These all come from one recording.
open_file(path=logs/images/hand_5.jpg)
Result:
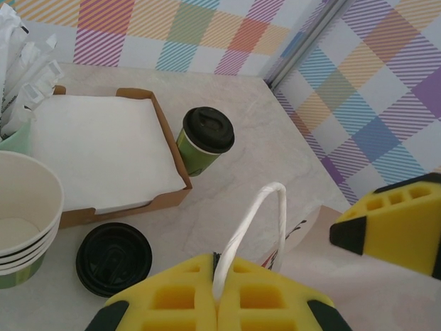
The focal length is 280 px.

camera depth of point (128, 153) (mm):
427
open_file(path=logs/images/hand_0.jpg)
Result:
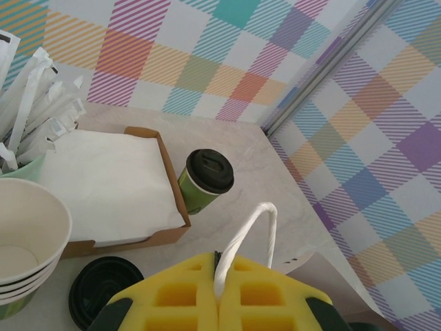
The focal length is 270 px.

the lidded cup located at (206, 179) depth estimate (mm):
424
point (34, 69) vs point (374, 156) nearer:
point (34, 69)
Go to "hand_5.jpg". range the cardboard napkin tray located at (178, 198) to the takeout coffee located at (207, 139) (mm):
105
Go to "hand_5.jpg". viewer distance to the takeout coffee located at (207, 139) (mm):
416
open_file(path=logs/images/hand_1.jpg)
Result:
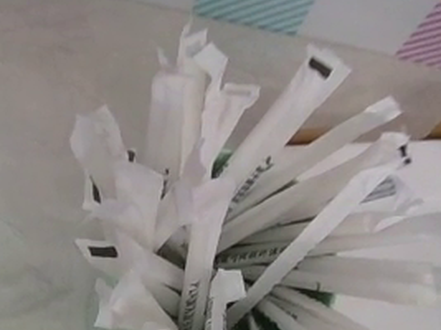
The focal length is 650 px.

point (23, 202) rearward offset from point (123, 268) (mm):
224
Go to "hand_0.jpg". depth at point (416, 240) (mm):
649
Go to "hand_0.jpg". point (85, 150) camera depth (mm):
429
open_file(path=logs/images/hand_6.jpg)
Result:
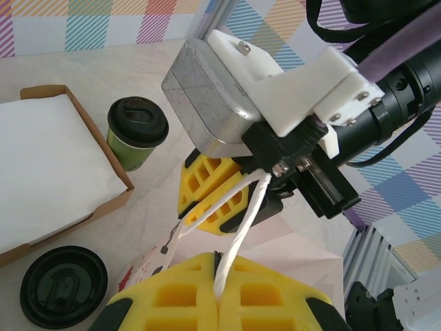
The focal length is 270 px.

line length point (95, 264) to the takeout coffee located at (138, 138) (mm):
173
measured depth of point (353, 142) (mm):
153
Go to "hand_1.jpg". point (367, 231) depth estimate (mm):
262
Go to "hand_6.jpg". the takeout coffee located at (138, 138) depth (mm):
373
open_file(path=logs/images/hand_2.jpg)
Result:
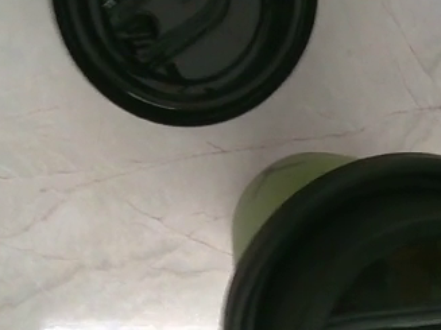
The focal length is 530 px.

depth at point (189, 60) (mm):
200
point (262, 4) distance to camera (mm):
200
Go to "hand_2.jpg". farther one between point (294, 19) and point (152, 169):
point (152, 169)
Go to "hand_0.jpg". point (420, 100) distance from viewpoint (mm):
646
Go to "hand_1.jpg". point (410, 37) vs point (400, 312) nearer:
point (400, 312)
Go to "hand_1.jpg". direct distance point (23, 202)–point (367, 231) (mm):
254
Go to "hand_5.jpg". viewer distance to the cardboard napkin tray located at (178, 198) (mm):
440
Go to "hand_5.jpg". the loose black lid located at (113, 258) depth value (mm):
351
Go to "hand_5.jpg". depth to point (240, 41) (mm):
699
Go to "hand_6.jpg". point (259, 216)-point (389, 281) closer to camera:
point (259, 216)
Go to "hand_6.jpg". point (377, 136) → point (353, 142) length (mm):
16
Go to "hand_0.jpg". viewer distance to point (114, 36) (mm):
475
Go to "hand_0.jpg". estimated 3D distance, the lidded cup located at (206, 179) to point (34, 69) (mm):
260
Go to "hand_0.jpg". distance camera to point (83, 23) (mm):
437
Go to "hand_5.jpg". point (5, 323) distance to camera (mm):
284
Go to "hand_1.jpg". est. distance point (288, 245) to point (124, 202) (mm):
98
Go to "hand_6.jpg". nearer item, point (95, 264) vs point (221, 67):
point (221, 67)
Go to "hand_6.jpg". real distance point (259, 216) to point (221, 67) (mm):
99
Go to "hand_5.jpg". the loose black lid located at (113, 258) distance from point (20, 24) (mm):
270
